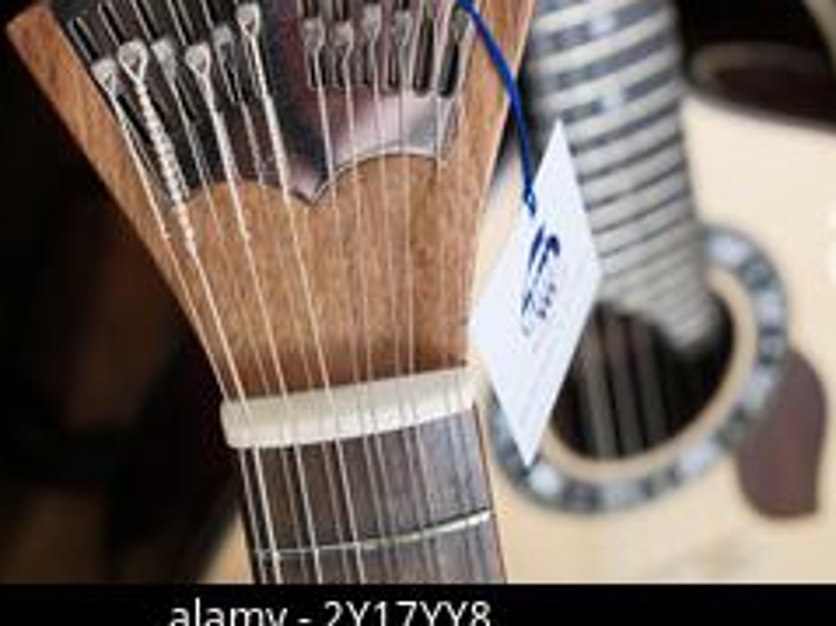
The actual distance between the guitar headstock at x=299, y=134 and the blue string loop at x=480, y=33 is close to 43 millimeters.
